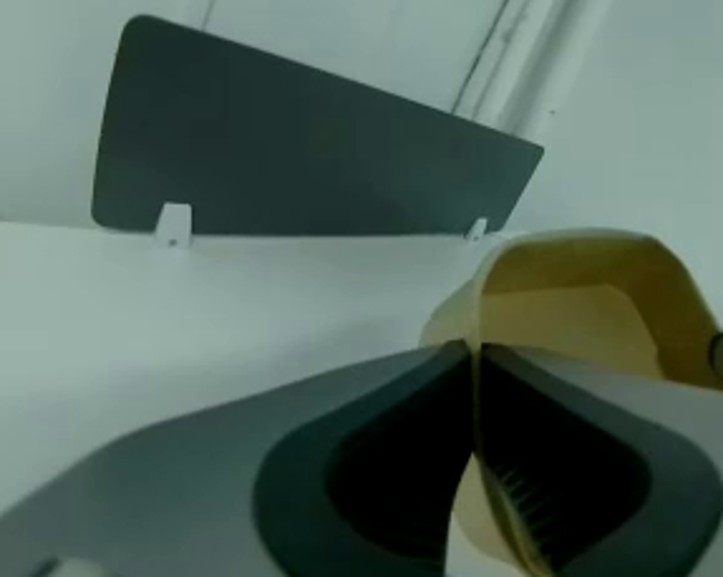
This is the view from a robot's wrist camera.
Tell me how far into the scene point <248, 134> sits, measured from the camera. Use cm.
42.2 centimetres
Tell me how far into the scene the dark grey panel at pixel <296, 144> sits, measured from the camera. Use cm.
46.0 centimetres
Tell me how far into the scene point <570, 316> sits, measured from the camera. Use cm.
17.8 centimetres
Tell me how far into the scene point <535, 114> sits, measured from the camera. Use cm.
74.4 centimetres
